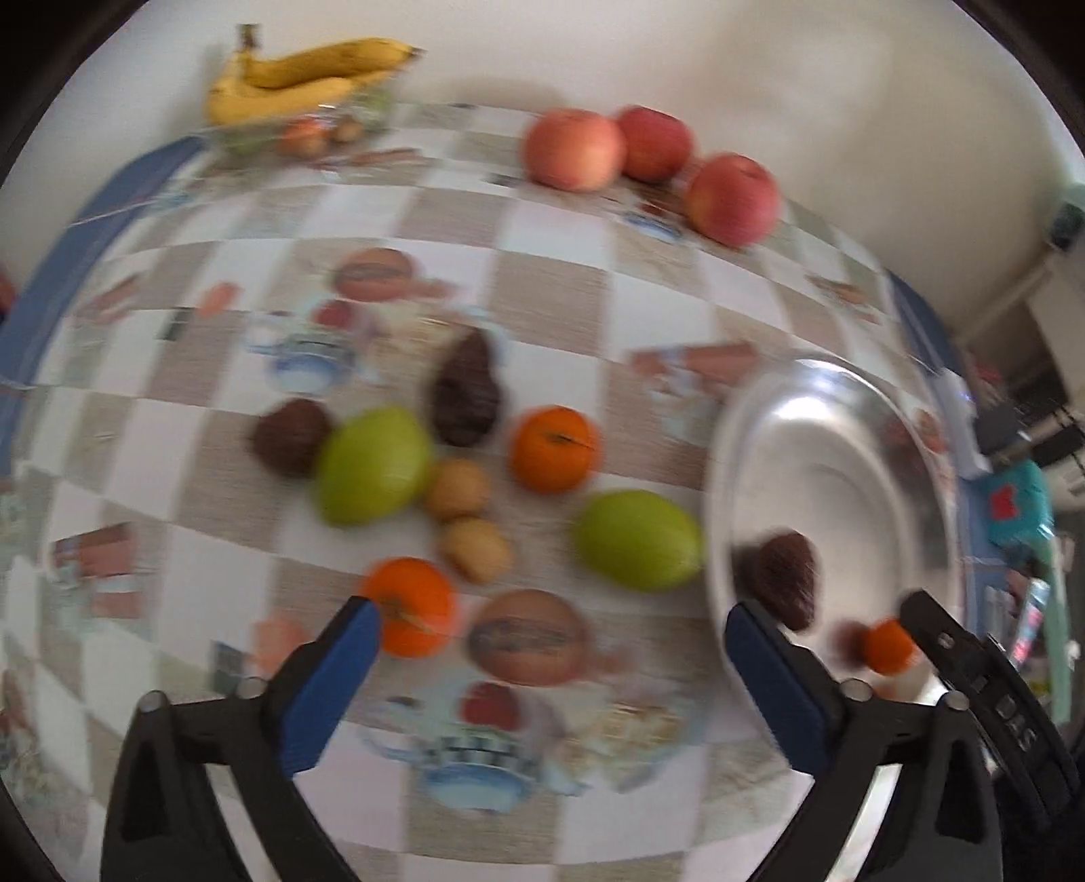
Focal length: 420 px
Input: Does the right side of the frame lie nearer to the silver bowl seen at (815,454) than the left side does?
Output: yes
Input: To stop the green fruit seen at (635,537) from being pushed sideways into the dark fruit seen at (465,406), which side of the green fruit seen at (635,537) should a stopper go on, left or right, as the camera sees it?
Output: left
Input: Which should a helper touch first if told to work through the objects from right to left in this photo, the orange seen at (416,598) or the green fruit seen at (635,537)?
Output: the green fruit
